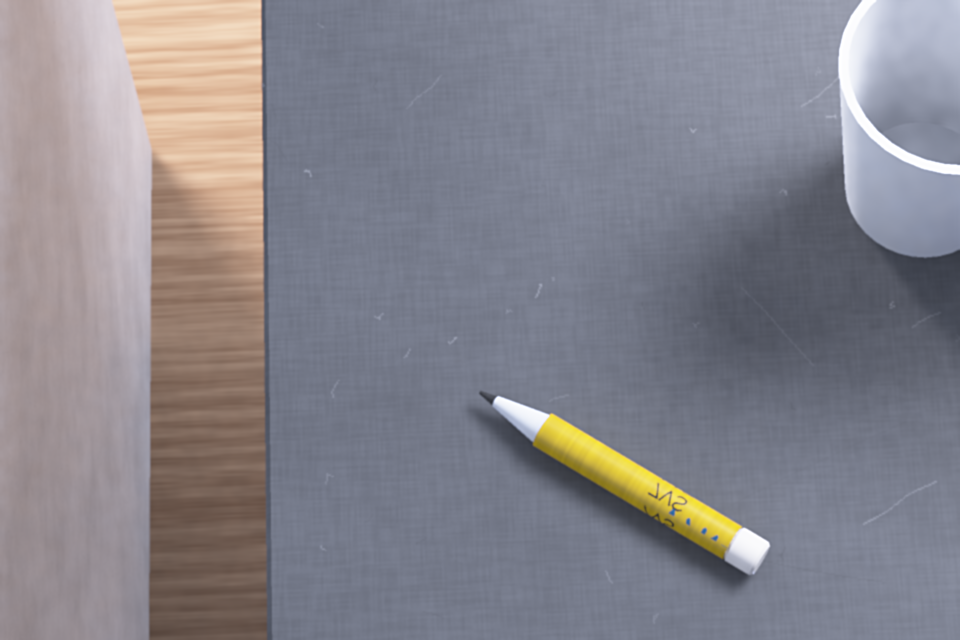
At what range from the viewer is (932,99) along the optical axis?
1139 millimetres

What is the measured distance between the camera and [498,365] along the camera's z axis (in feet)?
3.682

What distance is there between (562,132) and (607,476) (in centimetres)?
14.5

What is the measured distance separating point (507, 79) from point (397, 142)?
0.164ft

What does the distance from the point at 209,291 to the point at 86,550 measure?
41.2 centimetres

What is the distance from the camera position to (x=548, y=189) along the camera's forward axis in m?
1.149

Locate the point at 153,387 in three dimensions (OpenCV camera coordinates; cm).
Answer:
(-22.0, 4.5, 203.5)

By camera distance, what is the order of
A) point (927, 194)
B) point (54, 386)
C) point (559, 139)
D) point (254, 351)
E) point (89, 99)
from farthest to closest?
point (254, 351), point (89, 99), point (54, 386), point (559, 139), point (927, 194)

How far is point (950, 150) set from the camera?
114.8 centimetres

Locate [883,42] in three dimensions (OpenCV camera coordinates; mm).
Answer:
(146, -100, 1094)

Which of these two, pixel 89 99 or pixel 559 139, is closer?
pixel 559 139

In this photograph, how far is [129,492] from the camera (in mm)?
1892

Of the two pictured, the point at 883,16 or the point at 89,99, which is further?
the point at 89,99

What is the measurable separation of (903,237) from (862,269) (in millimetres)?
25

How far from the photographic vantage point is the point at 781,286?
1.133 metres

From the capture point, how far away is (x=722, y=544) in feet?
3.552

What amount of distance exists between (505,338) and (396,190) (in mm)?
73

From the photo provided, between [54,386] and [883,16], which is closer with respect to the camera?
[883,16]

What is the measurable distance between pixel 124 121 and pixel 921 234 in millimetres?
925

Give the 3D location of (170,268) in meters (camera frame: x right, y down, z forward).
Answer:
(-0.211, -0.035, 2.067)

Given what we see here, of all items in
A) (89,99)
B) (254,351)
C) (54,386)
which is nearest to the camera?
(54,386)

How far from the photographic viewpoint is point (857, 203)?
1.122m

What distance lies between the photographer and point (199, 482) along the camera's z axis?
200.9 cm
